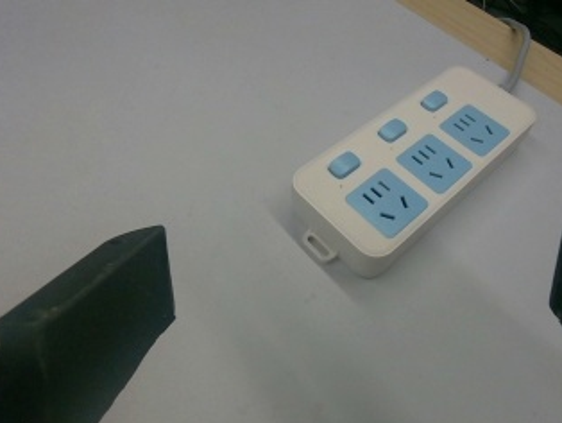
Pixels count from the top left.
Query: As the camera sees it, how much left or right, up or down, and forward or back does the small blue switch at (346, 164) need to travel to get to the power strip at (376, 189)? Roughly is fine.
Result: 16 mm right; 14 mm down; 6 mm back
Query: With fingers that open to 160 mm, is the power strip too wide for the gripper to close around it?
Result: No
